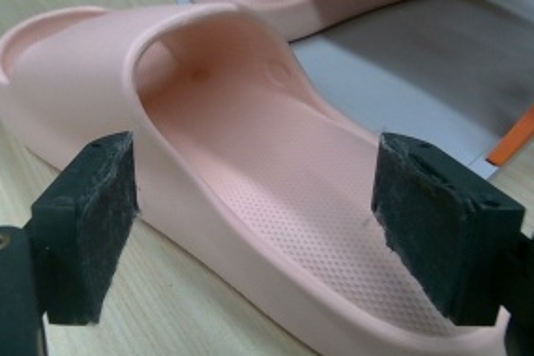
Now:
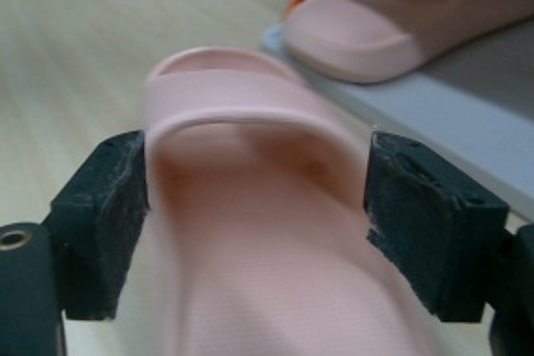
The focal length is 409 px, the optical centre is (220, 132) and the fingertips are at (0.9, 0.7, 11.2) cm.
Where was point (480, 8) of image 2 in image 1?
out of view
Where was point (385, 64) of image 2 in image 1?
[286, 25]
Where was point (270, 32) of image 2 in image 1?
out of view
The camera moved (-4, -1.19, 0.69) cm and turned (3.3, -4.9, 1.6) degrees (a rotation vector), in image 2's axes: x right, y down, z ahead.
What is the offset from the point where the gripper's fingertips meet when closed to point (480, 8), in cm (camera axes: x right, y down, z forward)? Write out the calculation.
In image 1: out of view, so can't triangulate
Estimated depth ~ 27.0 cm
Right of the camera ~ 17.4 cm
Down from the camera ~ -8.3 cm
From the fingertips = (right, down, depth) - fingertips = (17.4, -8.3, 27.0) - (0.9, 0.7, 11.2) = (16.5, -9.0, 15.8) cm
Between the fingers? no
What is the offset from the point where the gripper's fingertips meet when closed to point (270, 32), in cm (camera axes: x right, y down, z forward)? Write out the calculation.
In image 1: out of view, so can't triangulate
Estimated depth ~ 31.2 cm
Right of the camera = (x - centre x) * depth / focal length = (270 - 220) * 31.2 / 409 = 3.8 cm
Down from the camera = (y - centre y) * depth / focal length = (32 - 132) * 31.2 / 409 = -7.6 cm
From the fingertips = (right, down, depth) - fingertips = (3.8, -7.6, 31.2) - (0.9, 0.7, 11.2) = (2.9, -8.3, 20.0) cm
Between the fingers? no
